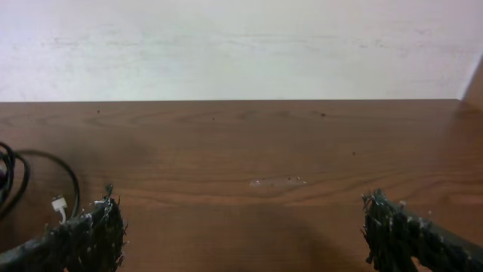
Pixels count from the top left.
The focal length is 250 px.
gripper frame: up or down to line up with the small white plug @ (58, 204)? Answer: down
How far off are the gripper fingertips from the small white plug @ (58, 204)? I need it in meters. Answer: 0.347
